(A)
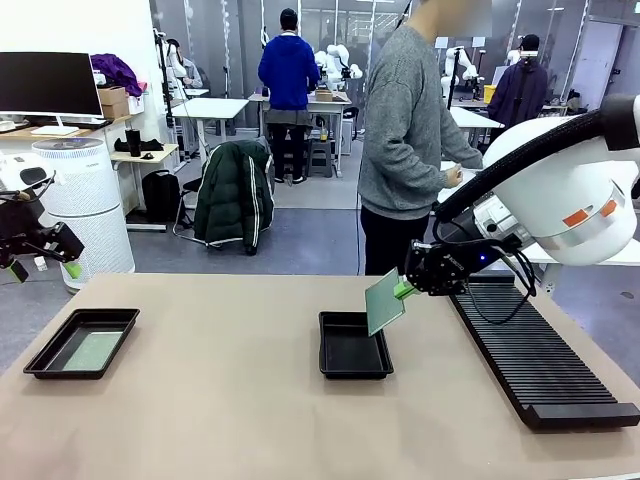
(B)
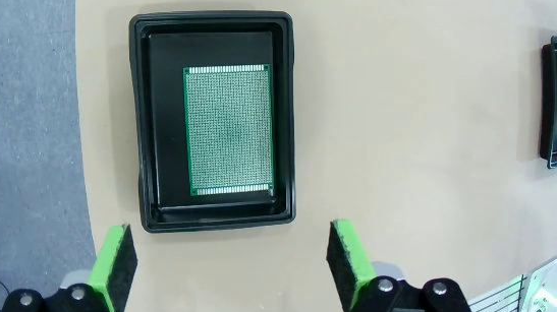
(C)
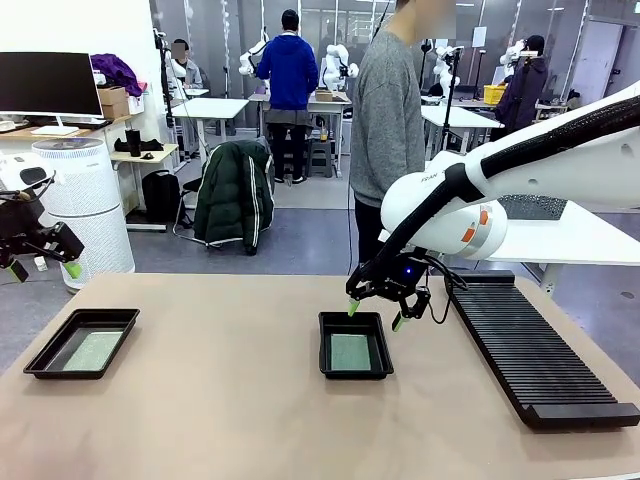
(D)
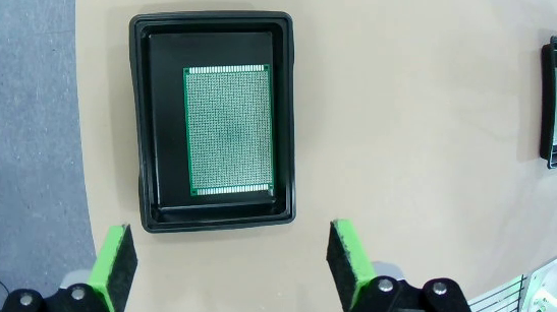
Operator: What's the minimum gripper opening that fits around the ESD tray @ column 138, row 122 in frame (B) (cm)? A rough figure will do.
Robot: It measures about 13 centimeters.
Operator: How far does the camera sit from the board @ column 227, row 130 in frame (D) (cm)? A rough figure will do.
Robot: The board @ column 227, row 130 in frame (D) sits about 34 centimeters away.
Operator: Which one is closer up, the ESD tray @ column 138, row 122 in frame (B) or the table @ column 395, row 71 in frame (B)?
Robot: The closer one is the ESD tray.
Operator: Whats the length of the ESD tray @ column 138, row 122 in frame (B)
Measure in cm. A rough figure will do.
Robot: Best guess, 19 centimeters.
